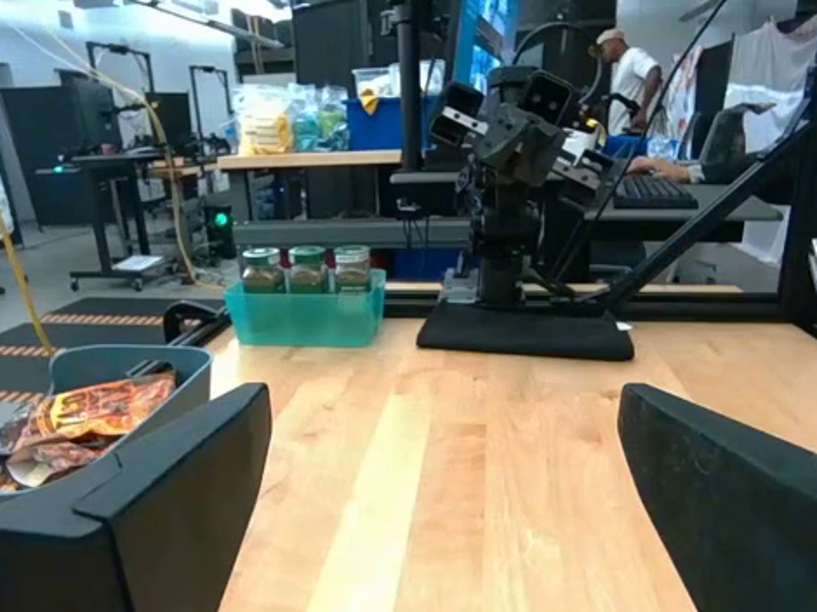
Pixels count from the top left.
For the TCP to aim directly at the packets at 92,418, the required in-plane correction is 9.0 inches left and 5.9 inches down.
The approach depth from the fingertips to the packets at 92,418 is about 10.2 inches.
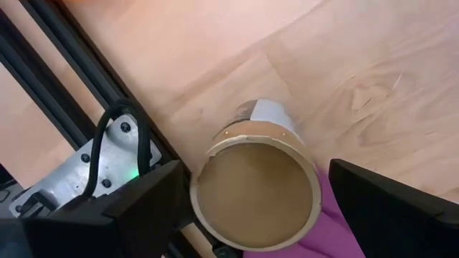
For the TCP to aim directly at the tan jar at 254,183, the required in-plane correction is 0.0 inches right and 0.1 inches down.
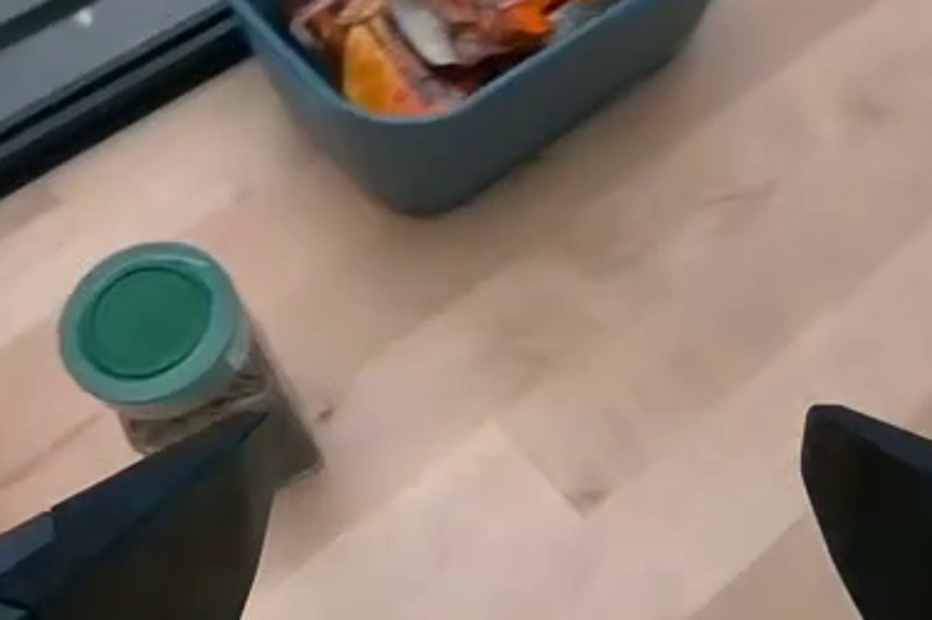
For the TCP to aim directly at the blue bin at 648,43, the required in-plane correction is 2.7 inches right and 1.8 inches up.
